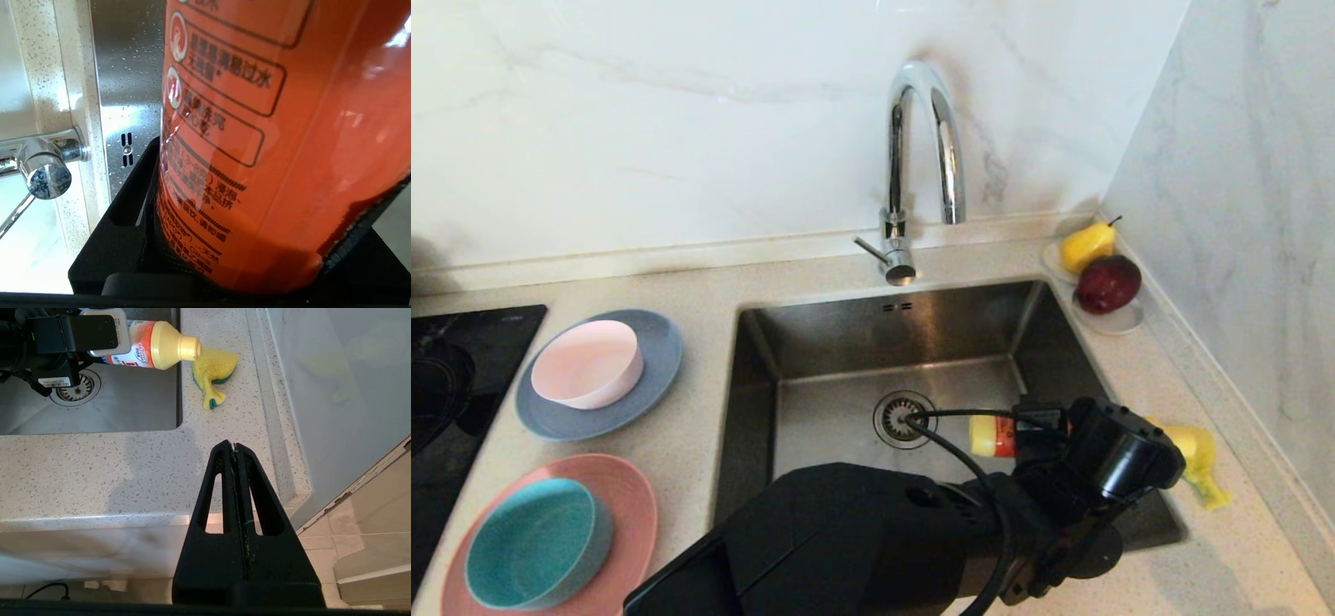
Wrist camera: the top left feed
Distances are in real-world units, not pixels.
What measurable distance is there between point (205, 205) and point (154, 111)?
0.337m

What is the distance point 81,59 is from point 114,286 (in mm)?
308

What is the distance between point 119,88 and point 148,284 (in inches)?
12.45

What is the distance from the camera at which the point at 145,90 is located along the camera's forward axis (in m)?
0.364

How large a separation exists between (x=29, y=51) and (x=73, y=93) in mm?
72

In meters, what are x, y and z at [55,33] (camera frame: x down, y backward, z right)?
(-0.152, -0.347, -0.190)

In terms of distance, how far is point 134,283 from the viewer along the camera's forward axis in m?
0.062

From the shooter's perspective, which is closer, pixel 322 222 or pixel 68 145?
pixel 322 222

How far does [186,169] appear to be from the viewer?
6.1cm

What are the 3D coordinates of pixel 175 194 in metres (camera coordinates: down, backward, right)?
(0.010, -0.067, -0.007)

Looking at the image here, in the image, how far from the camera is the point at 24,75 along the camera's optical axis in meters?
0.355

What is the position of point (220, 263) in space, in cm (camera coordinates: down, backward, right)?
(2.6, -6.6, 0.3)

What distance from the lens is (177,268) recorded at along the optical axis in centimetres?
7.5

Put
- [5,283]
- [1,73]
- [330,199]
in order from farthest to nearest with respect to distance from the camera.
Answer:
[5,283] → [1,73] → [330,199]

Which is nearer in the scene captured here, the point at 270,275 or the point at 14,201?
the point at 270,275

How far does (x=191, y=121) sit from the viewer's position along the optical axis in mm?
56

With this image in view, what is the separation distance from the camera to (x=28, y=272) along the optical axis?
1.571 ft

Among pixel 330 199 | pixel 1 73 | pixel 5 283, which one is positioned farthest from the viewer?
pixel 5 283

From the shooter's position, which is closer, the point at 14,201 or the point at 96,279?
the point at 96,279

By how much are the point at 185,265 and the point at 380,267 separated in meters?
0.050

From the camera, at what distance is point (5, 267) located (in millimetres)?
449

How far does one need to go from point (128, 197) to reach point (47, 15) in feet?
1.140

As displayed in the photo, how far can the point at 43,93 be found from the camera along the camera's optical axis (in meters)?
0.366
